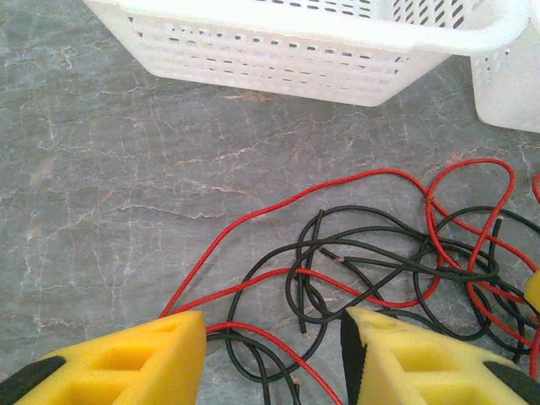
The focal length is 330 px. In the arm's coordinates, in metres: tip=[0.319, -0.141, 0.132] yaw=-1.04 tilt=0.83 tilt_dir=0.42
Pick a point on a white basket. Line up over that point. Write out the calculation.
White basket: pixel (271, 41)
Going straight down, the gripper lands at: (250, 329)
Offset right in the image: about 0.006 m
Offset up in the image: about 0.151 m
Image right, in the arm's axes = (cos(yaw), sin(yaw)) = (cos(-1.04), sin(-1.04)) = (0.506, -0.862)
Image up, in the arm's axes = (-sin(yaw), cos(yaw)) = (0.862, 0.506)
Move = offset right * image right + offset up * image up = 0.006 * (0.506, -0.862) + 0.151 * (0.862, 0.506) = (0.133, 0.071) m
Target = tip + move = (0.319, -0.141) + (0.133, 0.071) = (0.452, -0.070) m
Distance to move = sqrt(0.133^2 + 0.071^2) = 0.151 m
Lined up before the move (within 0.02 m)? 0.151 >= 0.02, so no
